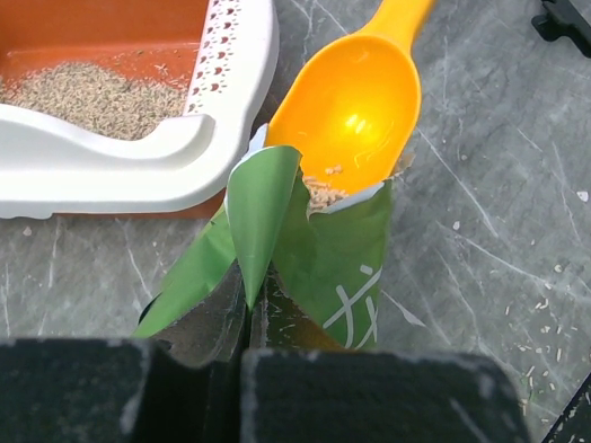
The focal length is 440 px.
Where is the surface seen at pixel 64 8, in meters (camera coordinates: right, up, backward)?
(-0.252, 0.233, -0.464)

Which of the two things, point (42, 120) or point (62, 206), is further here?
point (62, 206)

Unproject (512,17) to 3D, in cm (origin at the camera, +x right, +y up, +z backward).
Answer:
(22.5, 21.2, -46.1)

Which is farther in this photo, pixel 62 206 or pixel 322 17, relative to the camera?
pixel 322 17

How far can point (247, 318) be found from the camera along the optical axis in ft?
0.302

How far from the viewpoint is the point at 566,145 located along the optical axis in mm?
393

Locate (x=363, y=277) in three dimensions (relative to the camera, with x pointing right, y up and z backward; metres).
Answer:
(0.027, -0.023, -0.179)

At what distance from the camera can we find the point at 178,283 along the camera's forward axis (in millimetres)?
149

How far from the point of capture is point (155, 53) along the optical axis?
0.486 m

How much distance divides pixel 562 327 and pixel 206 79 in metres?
0.321

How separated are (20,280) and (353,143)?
0.346 m

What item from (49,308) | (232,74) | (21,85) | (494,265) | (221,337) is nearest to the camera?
(221,337)

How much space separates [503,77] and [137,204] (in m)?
0.361

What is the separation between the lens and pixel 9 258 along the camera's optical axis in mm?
407

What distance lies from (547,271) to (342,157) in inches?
8.98

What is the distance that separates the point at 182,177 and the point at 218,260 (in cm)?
15.5

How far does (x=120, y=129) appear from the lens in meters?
0.429

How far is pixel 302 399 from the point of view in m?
0.032

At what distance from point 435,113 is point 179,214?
0.256 metres

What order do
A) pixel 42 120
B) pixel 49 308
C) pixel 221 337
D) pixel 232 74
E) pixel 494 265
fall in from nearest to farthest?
pixel 221 337 → pixel 42 120 → pixel 232 74 → pixel 494 265 → pixel 49 308

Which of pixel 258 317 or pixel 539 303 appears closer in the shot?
pixel 258 317

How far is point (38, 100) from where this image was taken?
1.551 ft

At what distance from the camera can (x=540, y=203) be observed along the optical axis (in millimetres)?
373
